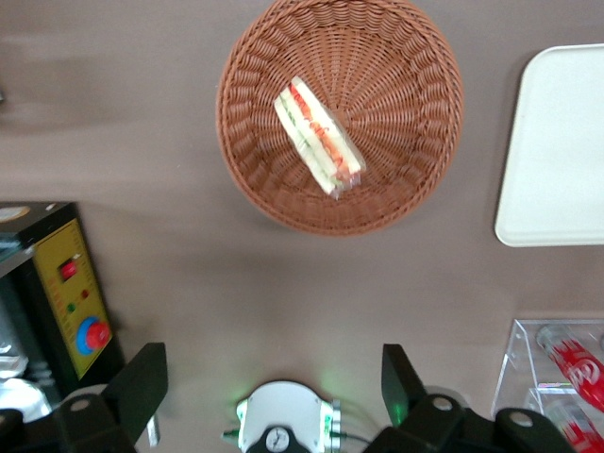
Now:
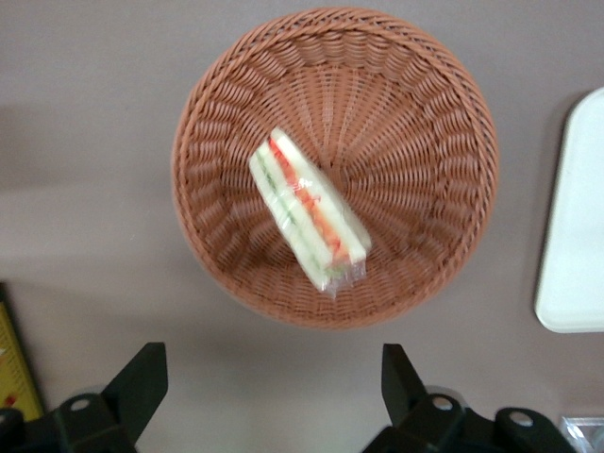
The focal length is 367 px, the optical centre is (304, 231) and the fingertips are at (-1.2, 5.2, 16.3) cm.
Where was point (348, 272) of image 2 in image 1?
[347, 183]
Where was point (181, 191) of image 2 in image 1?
[223, 124]
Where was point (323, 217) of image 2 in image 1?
[330, 141]
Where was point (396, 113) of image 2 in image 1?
[388, 66]
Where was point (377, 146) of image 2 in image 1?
[373, 92]
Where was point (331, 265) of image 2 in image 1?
[336, 175]
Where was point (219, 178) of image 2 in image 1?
[249, 117]
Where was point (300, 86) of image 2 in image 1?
[315, 43]
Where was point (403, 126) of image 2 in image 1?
[393, 77]
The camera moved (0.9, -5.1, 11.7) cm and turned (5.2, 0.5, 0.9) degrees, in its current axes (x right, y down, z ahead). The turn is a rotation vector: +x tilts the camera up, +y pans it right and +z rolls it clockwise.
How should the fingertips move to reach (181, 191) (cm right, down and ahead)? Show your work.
Same point in image 1: (223, 124)
Lens distortion: small
With the camera's turn undone = (223, 124) rotated by (-5.2, -0.5, -0.9) degrees = (220, 160)
Disparity in x = 220 - 181 = 39 px
Pixels from centre = 220 - 304 = -84 px
Depth = (focal length * move right - pixels from centre * move ahead) / disparity = (367 * 0.9 - (-84) * 11.7) / 39 = (330.3 - (-982.8)) / 39 = 1313.1 / 39 = 33.7 cm
Right of the camera = (x - centre x) * depth / focal length = (181 - 304) * 33.7 / 367 = -11.3 cm
Down from the camera = (y - centre y) * depth / focal length = (191 - 231) * 33.7 / 367 = -3.7 cm
Offset = (right, down, depth) - fingertips = (-11.3, -3.7, 33.7) - (-1.2, 5.2, 16.3) = (-10.1, -8.9, 17.4) cm
Between the fingers? no
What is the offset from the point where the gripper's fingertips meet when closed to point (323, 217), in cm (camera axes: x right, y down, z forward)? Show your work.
Same point in image 1: (330, 141)
Lens distortion: small
With the camera's turn undone = (330, 141) rotated by (-5.2, -0.5, -0.9) degrees = (325, 175)
Disparity in y = 175 - 217 = -42 px
Pixels from centre = 175 - 231 = -56 px
Depth = (focal length * move down - pixels from centre * move ahead) / disparity = (367 * (-5.1) - (-56) * 11.7) / (-42) = (-1871.7 - (-655.2)) / (-42) = -1216.5 / (-42) = 29.0 cm
Right of the camera = (x - centre x) * depth / focal length = (323 - 304) * 29.0 / 367 = 1.5 cm
Down from the camera = (y - centre y) * depth / focal length = (217 - 231) * 29.0 / 367 = -1.1 cm
Offset = (right, down, depth) - fingertips = (1.5, -1.1, 29.0) - (-1.2, 5.2, 16.3) = (2.7, -6.3, 12.7) cm
Between the fingers? no
